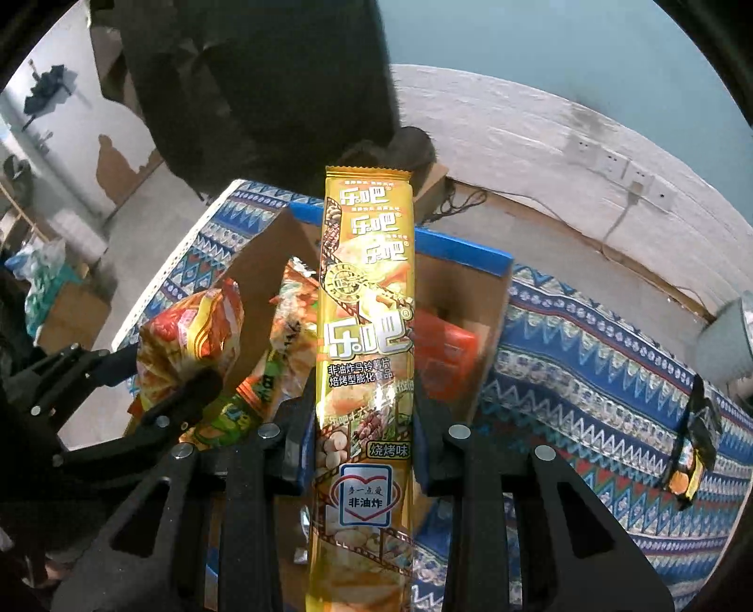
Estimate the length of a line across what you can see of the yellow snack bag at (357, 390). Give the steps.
Physical size ≈ 3.3 cm
Opposite edges: (316, 389), (412, 393)
Apparent size = √((412 - 316)² + (393 - 389)²) = 96 px
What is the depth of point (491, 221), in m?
0.796
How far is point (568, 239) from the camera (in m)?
0.712
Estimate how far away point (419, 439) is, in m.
0.080
